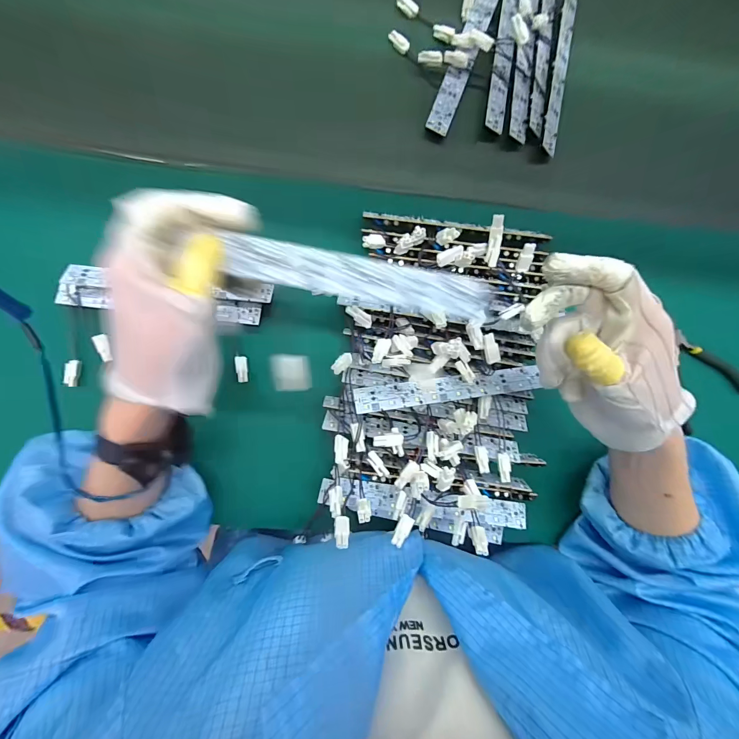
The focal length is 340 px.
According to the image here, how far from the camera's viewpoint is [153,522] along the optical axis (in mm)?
259

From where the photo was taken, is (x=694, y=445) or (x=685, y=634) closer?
(x=685, y=634)

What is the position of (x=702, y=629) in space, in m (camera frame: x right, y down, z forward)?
(0.263, 0.205, 0.265)

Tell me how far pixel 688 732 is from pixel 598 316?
0.785 ft

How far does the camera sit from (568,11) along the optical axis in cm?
37.2

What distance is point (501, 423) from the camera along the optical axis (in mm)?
345

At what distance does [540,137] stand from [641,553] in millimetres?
424

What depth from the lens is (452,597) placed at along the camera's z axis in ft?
0.699

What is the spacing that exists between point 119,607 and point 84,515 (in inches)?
2.79

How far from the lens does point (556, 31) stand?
373 mm

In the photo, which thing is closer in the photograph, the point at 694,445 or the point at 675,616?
the point at 675,616

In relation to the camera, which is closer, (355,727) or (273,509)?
(355,727)

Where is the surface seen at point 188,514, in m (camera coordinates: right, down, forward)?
(-0.151, 0.120, 0.278)

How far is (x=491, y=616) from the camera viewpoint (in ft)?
0.676

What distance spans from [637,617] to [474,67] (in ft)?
1.849

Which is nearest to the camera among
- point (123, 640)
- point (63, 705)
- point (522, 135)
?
point (63, 705)

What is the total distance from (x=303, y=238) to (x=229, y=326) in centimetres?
31.6

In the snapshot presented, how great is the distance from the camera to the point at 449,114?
1.194 feet

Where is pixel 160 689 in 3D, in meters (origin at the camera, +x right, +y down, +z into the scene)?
(-0.115, 0.177, 0.185)

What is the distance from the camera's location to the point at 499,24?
0.368m

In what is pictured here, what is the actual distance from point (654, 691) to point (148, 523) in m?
0.356

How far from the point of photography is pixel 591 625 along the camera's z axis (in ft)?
0.837

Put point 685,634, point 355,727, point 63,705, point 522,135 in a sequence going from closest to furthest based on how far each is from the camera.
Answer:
point 355,727 < point 63,705 < point 685,634 < point 522,135
